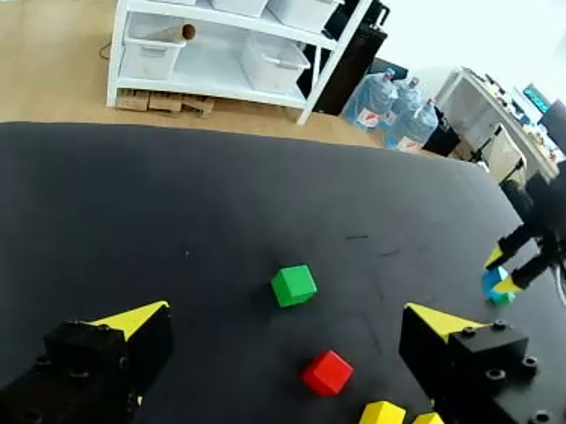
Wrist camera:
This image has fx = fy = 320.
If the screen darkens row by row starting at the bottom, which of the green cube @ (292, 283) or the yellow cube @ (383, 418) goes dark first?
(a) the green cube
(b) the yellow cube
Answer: b
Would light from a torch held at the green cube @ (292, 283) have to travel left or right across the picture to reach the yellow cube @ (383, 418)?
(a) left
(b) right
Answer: b
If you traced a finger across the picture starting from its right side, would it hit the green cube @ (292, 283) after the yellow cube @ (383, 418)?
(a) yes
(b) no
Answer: a
